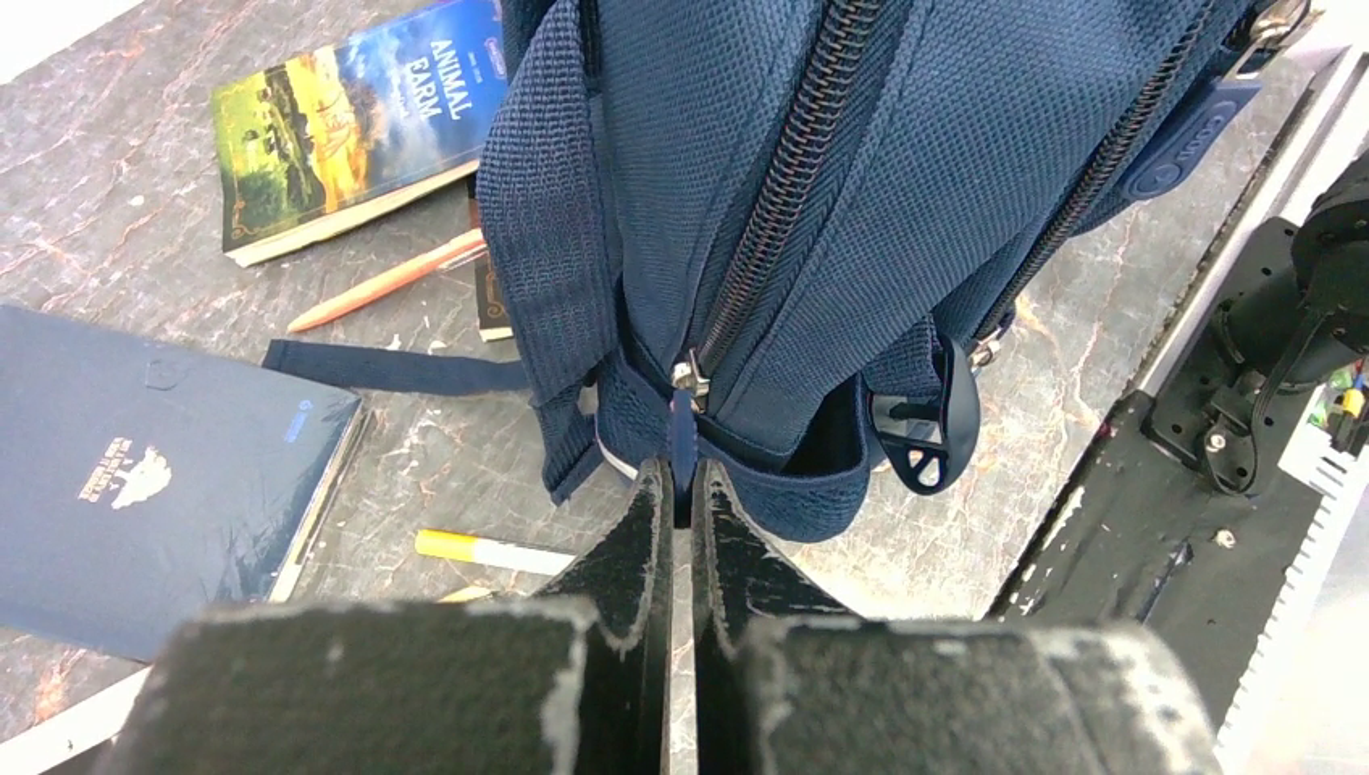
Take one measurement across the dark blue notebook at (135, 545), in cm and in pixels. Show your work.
Real size: about 15.5 cm
Opposite edges: (109, 653), (184, 349)
Apparent size = sqrt((184 - 109)^2 + (653 - 349)^2) = 313 px
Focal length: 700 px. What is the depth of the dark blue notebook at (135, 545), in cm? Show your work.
Distance from the camera = focal length * real size / apparent size = 700 * 15.5 / 313 = 34.7 cm
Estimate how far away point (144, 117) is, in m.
0.465
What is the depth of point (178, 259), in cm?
42.4
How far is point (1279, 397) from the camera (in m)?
0.408
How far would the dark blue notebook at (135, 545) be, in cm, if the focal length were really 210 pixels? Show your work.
Distance from the camera = focal length * real size / apparent size = 210 * 15.5 / 313 = 10.4 cm
